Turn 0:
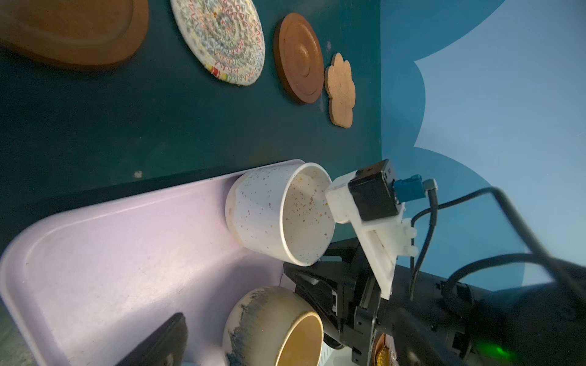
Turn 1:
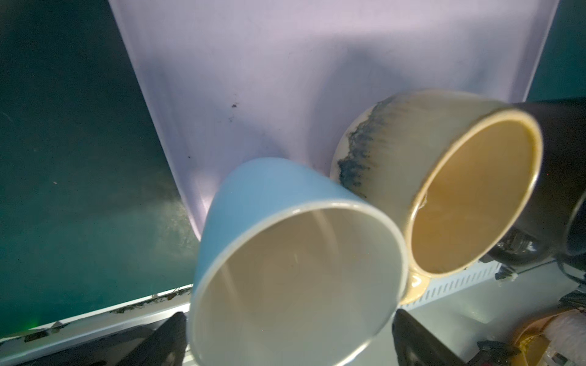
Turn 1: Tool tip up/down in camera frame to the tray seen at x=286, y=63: Up
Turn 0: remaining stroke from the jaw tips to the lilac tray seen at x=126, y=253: 0.069 meters
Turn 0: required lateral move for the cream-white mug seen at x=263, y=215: Left
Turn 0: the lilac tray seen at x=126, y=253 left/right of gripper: Left
